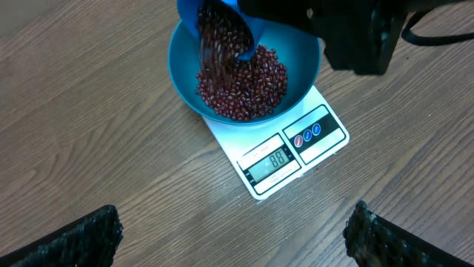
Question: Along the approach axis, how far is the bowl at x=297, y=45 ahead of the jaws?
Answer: Roughly 24.8 centimeters ahead of the tips.

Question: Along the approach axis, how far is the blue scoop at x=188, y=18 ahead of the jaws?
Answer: Roughly 20.1 centimeters ahead of the tips.

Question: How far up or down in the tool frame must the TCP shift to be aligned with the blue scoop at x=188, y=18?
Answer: Shift 7.0 centimeters up.

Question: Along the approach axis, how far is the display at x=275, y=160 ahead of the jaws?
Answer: Roughly 19.8 centimeters ahead of the tips.

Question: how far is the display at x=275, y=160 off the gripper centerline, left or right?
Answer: 5.0 centimeters right, roughly.

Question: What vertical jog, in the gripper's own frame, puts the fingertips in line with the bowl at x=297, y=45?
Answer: It's 4.0 centimeters up in the gripper's frame.

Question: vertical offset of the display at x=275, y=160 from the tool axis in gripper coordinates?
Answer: Move the gripper 9.8 centimeters down.

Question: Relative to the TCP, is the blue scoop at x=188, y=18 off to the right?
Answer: No

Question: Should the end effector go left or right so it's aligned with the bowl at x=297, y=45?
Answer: I'm going with right.

